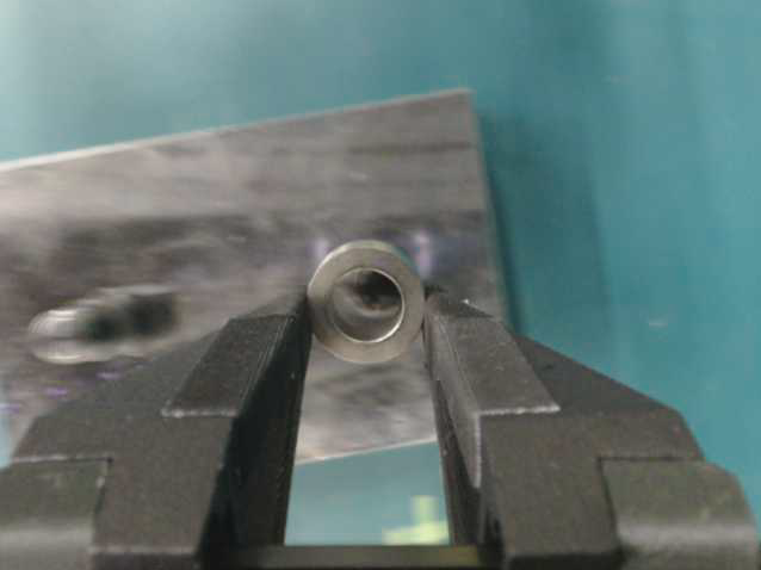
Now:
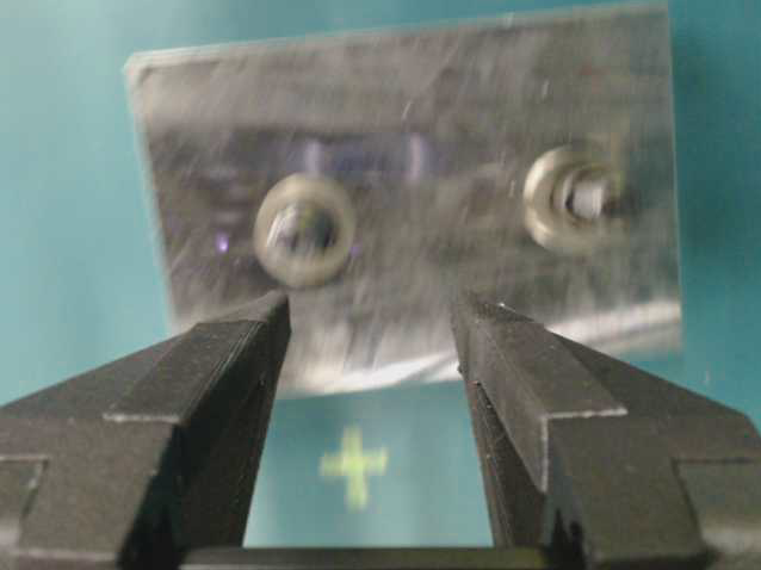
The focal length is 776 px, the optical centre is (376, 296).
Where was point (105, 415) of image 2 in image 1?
on the gripper
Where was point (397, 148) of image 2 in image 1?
[214, 239]
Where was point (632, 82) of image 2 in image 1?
[437, 164]
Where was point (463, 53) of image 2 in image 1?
[271, 146]
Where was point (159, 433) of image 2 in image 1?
on the gripper
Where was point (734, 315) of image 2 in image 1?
hidden
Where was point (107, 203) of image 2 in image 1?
out of view
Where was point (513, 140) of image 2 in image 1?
[327, 225]
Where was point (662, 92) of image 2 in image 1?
[467, 171]
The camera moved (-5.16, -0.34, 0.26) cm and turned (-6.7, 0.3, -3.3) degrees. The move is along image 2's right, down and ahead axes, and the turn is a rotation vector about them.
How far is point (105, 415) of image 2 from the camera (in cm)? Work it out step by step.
Match in image 1: it moves with the camera, so can't triangulate
Depth ~ 8.6 cm
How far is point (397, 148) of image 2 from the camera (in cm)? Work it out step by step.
Match in image 1: (214, 239)
Lens distortion: small
Corrected for the turn = (214, 239) rotated by (6.7, -0.3, 3.3) degrees = (213, 137)
Shift in x = 213 - 397 = -184 px
Pixels from centre = 213 - 376 = -163 px
Depth = (focal length * move right - pixels from centre * move ahead) / shift = (776 * (-5.16) - (-163) * 0.26) / (-184) = (-4004.16 - (-42.38)) / (-184) = -3961.78 / (-184) = 21.5 cm
